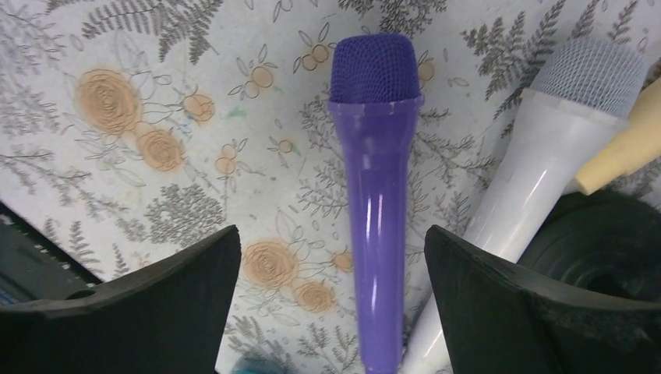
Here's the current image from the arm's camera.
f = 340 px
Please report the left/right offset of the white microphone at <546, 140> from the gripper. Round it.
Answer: For the white microphone at <546, 140>: 11 cm to the right.
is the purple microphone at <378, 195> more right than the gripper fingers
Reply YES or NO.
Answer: YES.
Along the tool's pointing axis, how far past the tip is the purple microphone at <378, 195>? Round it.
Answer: Close to 3 cm.
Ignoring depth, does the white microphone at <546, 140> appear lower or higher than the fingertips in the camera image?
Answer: In the camera image, the white microphone at <546, 140> appears higher than the fingertips.
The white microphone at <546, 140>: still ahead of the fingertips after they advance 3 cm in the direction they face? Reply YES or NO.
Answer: YES.
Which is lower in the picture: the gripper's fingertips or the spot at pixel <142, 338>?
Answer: The spot at pixel <142, 338> is lower in the picture.
